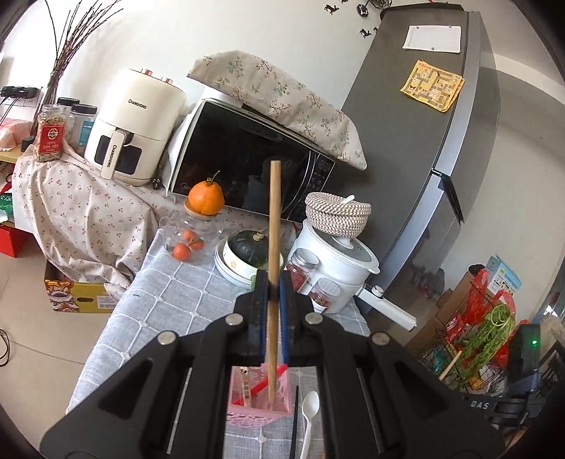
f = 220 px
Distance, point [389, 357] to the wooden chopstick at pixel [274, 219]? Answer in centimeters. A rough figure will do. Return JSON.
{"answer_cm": 11}
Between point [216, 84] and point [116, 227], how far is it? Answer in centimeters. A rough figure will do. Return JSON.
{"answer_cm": 42}
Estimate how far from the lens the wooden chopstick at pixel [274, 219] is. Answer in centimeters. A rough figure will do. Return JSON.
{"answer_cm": 14}
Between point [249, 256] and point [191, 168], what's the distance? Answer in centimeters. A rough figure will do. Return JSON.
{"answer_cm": 25}
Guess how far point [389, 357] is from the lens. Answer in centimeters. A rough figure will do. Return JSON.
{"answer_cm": 5}
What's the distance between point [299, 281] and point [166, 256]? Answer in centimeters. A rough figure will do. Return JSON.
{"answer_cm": 31}
